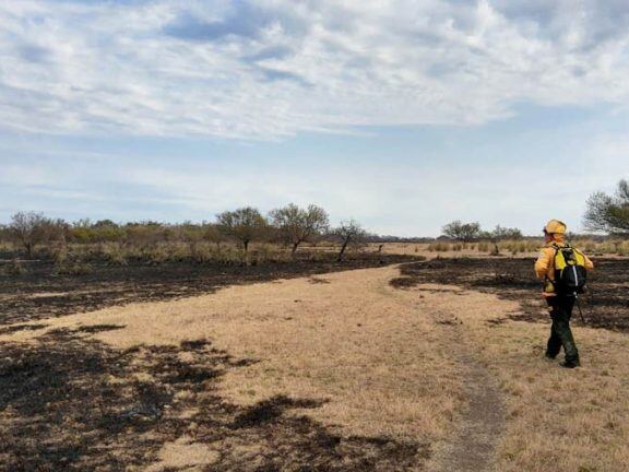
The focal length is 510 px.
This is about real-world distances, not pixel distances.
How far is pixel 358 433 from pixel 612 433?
274cm

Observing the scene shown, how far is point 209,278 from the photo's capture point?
24841 mm

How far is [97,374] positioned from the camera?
28.0 feet

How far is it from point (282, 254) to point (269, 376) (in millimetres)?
32934

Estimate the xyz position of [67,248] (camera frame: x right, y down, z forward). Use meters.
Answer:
(-20.87, 1.07, 44.90)

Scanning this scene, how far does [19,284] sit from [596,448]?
2232cm

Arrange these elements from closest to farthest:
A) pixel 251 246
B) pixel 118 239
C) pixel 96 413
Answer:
pixel 96 413, pixel 251 246, pixel 118 239

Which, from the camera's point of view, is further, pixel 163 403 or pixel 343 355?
pixel 343 355

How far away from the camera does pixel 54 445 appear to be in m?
5.67

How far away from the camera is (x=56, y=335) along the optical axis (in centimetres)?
1159

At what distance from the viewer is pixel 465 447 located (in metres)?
5.29

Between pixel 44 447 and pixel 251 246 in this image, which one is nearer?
pixel 44 447

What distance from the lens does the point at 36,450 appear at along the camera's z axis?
18.2 ft

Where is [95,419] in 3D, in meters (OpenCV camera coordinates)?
(-2.67, 2.24, 6.46)

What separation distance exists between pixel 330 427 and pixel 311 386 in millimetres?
1690

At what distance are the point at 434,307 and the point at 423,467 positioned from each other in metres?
10.5

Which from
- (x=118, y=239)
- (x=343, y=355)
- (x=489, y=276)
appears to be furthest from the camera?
(x=118, y=239)

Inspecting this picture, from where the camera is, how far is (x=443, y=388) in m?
7.32

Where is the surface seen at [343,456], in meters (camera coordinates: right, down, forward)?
(0.30, 2.22, 5.16)

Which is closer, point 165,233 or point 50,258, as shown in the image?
point 50,258

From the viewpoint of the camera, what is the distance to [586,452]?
192 inches

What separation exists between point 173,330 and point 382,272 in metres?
17.4

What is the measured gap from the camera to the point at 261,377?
815 centimetres
